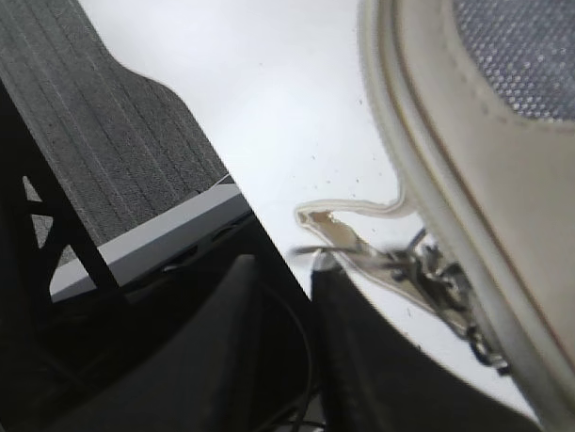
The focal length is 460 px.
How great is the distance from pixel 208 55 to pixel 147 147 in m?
1.042

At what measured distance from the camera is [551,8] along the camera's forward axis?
19.3 centimetres

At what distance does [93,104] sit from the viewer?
1301 millimetres

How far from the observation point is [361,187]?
0.783 ft

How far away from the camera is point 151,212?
4.173ft

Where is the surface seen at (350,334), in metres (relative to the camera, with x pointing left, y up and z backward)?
(-0.011, -0.022, -0.085)

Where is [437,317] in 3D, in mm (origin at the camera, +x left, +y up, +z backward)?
(-75, -51, -234)

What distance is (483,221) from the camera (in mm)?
215

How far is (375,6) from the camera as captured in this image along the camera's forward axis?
0.732 ft

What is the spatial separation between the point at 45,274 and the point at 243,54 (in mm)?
233

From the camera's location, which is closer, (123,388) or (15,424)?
(123,388)

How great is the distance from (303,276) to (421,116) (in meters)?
0.105

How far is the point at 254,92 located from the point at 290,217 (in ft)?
0.238

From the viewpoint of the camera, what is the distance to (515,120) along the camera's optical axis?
0.204 metres

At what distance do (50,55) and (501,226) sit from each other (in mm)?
1456

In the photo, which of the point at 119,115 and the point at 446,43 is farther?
the point at 119,115

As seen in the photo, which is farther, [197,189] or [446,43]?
[197,189]

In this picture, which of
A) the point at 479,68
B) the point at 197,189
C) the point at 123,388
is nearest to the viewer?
the point at 123,388

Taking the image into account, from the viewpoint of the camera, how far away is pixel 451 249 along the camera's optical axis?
226 mm

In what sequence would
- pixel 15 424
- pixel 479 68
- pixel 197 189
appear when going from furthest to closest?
pixel 197 189, pixel 15 424, pixel 479 68

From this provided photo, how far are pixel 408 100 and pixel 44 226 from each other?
12.14 inches

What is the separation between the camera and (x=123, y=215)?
1.309 m

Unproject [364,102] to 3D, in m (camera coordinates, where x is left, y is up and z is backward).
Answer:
(-0.039, 0.058, -0.232)
